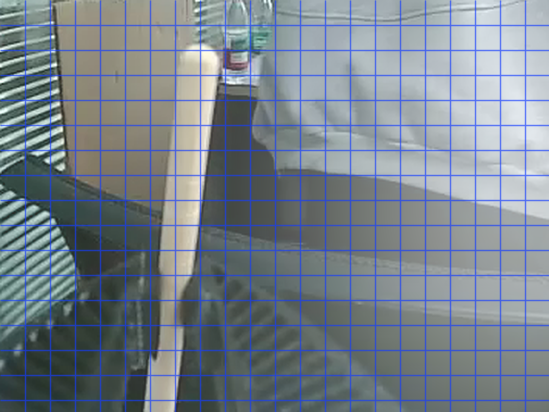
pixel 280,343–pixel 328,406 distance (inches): 0.6
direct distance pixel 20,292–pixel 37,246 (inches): 3.1
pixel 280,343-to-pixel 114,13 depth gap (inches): 39.8
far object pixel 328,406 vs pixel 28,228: pixel 28,228
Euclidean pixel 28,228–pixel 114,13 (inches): 15.0
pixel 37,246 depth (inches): 43.8
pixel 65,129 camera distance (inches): 42.9
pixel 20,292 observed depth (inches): 43.1
